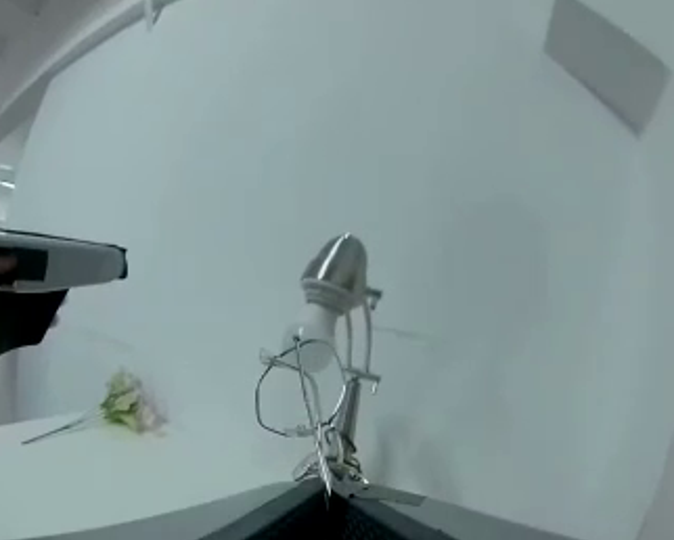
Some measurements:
sensor-to-spot at pixel 118,482 distance	35.8 cm
depth to the spot at pixel 162,141	76.5 cm
nearest to cam (the spot at pixel 206,120|the spot at pixel 614,392)	The spot at pixel 614,392
depth at the spot at pixel 423,183	51.7 cm
camera range to the spot at pixel 118,212	77.9 cm
